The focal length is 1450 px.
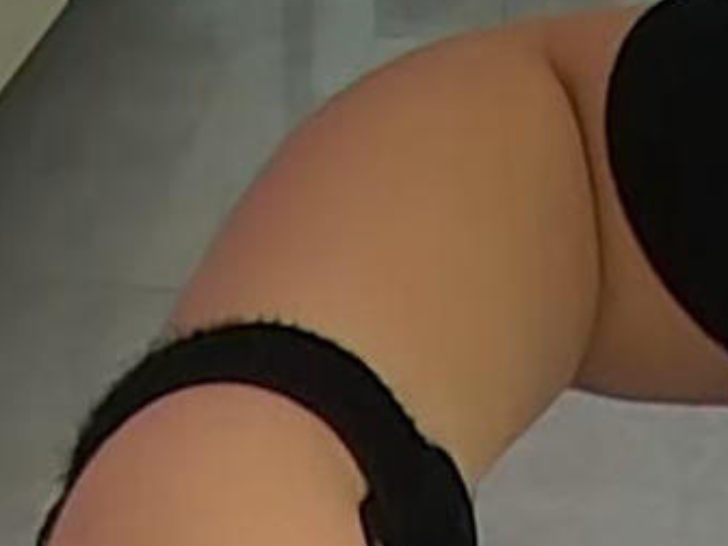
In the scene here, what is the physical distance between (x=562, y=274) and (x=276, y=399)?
0.402ft

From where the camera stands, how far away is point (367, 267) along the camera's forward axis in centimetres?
33.0

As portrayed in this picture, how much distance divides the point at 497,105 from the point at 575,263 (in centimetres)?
4.0

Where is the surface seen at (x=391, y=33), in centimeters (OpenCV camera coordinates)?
(4.0, -37.0, 226.7)

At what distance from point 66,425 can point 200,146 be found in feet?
1.279

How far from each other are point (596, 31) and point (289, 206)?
92mm

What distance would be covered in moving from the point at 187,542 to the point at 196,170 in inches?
54.95

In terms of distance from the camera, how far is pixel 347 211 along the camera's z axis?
0.329 meters

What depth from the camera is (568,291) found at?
0.337m

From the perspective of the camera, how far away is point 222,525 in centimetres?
20.6

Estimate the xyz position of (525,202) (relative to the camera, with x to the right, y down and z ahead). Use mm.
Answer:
(35, -16, 334)

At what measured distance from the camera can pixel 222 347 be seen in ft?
0.813

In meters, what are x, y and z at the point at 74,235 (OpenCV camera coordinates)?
(-0.292, -0.038, 1.448)

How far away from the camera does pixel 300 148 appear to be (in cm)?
33.1

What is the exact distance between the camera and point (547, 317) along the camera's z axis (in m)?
0.337

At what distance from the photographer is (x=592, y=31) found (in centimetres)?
36.4

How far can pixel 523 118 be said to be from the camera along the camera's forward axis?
0.337 m

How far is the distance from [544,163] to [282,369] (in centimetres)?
11.1
